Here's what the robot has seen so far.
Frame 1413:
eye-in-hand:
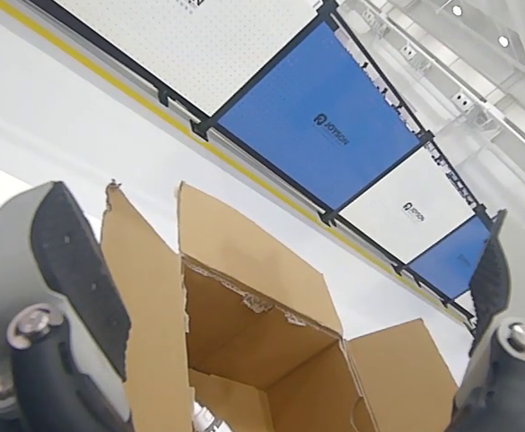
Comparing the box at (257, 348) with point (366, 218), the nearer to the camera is the box at (257, 348).
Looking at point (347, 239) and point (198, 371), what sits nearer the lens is point (198, 371).
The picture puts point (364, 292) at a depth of 11.2 feet.
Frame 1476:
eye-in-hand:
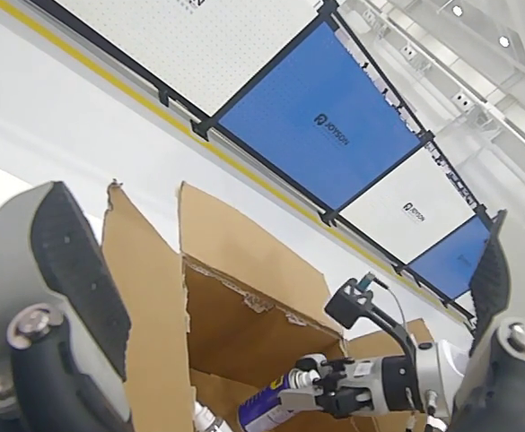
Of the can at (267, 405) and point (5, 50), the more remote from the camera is point (5, 50).
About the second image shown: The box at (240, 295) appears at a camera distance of 1.7 feet.
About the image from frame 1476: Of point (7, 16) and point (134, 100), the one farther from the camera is point (134, 100).
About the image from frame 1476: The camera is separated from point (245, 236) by 1.9 feet.
